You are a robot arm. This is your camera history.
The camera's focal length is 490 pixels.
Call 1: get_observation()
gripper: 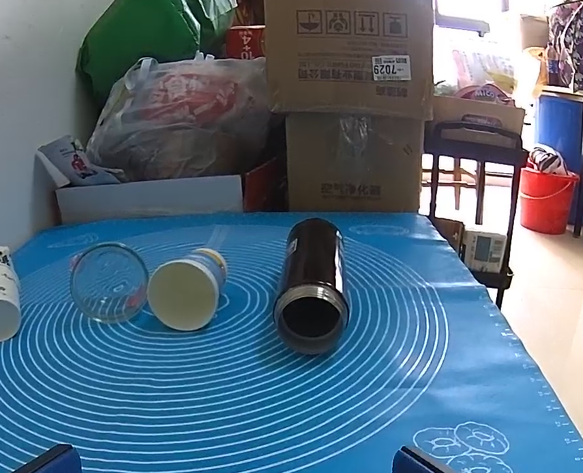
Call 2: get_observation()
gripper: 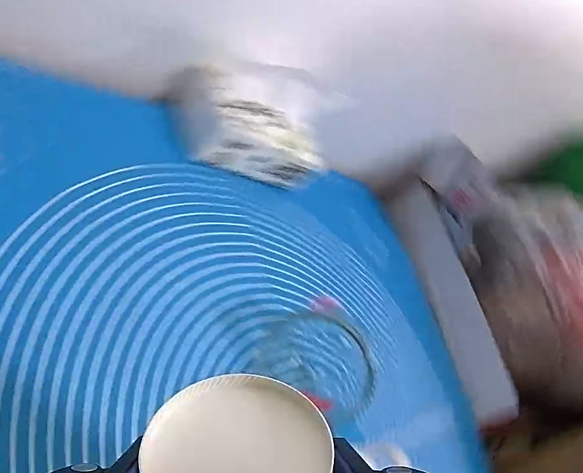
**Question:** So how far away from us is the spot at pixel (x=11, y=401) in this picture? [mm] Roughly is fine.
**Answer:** 192 mm.

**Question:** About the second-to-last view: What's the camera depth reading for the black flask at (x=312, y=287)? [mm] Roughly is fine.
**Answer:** 399 mm.

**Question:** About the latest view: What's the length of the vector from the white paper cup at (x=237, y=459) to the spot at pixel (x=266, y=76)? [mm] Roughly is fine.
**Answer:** 377 mm.

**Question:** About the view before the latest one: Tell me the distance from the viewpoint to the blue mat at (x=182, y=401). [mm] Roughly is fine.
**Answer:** 351 mm.

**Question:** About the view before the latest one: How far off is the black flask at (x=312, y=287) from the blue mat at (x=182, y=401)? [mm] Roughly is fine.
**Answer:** 140 mm.

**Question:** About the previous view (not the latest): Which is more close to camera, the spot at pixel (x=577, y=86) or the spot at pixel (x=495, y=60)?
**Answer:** The spot at pixel (x=495, y=60).

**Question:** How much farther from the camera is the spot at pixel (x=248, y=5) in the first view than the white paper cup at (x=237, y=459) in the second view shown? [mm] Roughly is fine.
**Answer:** 1255 mm.

